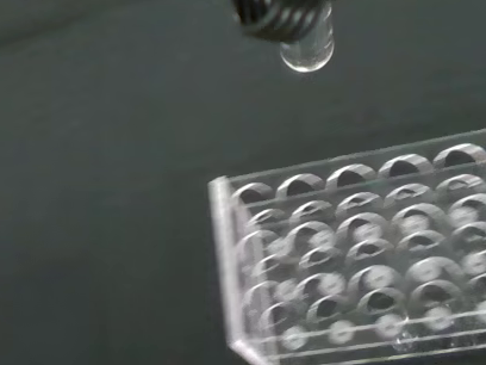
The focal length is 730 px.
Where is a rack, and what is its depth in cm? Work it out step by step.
Position in the image: (392, 253)
Edges: (376, 152), (403, 358)
Apparent size = √((403 − 376)² + (358 − 152)²) = 208 px
Real size ≈ 10.9 cm
Depth = focal length × real size ÷ apparent size = 730 × 10.9 ÷ 208 = 38.3 cm
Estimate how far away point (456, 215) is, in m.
0.38
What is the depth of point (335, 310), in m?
0.38
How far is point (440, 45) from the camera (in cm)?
42.7
